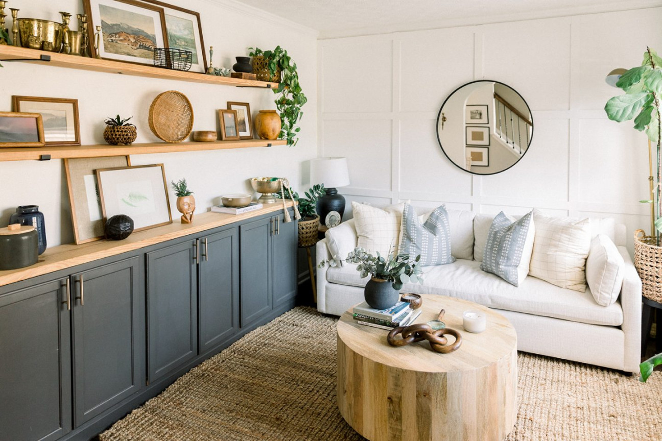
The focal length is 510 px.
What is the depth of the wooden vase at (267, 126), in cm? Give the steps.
Opposite edges: (267, 109), (267, 140)
Real span ~ 24.2 cm
Span in the image = 140 - 109 = 31 px
Depth = focal length * real span / span in the image = 510 * 24.2 / 31 = 398.1 cm
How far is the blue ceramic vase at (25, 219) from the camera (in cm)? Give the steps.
Opposite edges: (11, 215), (45, 250)
Real span ~ 23.2 cm
Span in the image = sqrt((45 - 11)**2 + (250 - 215)**2) = 49 px
Depth = focal length * real span / span in the image = 510 * 23.2 / 49 = 241.5 cm
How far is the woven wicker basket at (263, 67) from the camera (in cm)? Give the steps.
Opposite edges: (252, 72), (279, 72)
Real span ~ 21.1 cm
Span in the image = 279 - 252 = 27 px
Depth = focal length * real span / span in the image = 510 * 21.1 / 27 = 398.6 cm
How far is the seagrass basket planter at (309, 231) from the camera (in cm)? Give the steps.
Opposite edges: (308, 216), (308, 247)
Real span ~ 26.4 cm
Span in the image = 247 - 216 = 31 px
Depth = focal length * real span / span in the image = 510 * 26.4 / 31 = 434.3 cm
